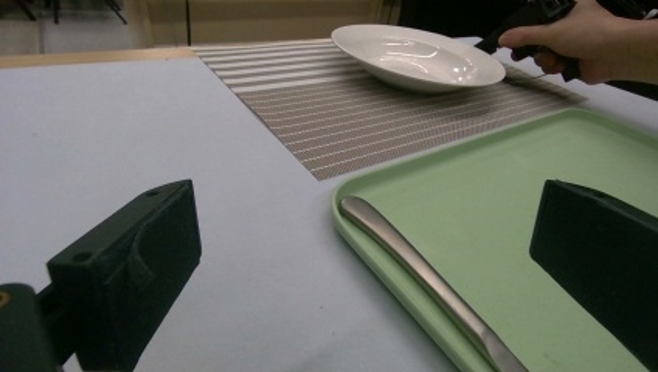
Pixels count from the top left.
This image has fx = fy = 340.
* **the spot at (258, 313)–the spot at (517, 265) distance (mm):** 151
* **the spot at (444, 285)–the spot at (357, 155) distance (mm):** 132
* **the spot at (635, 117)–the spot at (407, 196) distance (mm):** 414
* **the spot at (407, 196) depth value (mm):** 235
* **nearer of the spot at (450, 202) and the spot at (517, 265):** spot at (517, 265)
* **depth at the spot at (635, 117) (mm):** 438
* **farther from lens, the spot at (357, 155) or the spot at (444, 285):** spot at (357, 155)
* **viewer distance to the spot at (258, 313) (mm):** 156
